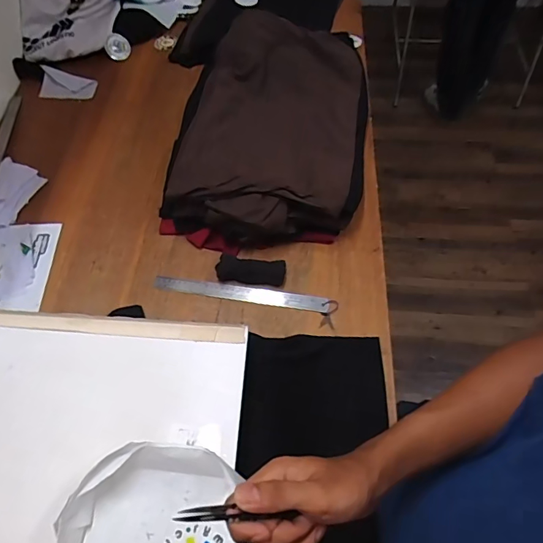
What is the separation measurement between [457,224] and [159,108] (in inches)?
52.12

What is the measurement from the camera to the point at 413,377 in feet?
4.91

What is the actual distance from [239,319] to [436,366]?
0.98 meters

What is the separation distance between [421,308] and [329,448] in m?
1.09

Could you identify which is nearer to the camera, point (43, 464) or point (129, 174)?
point (43, 464)

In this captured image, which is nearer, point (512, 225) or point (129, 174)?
point (129, 174)

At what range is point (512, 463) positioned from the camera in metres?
0.36

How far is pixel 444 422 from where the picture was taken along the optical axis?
0.40m

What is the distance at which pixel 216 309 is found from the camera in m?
0.80

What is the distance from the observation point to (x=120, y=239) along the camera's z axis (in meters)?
0.87

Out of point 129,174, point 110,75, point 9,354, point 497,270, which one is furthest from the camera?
point 497,270

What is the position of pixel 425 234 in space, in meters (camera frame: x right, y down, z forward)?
(0.635, -0.153, 1.803)

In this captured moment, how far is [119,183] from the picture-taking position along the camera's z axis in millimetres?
936

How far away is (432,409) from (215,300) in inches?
18.81

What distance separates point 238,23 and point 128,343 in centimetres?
70.8

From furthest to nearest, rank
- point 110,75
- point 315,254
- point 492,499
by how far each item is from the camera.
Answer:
point 110,75 > point 315,254 > point 492,499

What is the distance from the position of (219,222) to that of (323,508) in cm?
56.7

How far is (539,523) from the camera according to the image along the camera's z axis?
1.047ft

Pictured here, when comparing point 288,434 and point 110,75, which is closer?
point 288,434

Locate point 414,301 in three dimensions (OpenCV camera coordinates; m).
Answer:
(0.544, 0.115, 1.664)

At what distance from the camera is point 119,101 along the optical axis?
107.8 centimetres

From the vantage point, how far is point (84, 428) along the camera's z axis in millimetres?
532

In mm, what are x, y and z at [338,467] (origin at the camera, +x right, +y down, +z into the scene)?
(54, 159, 354)
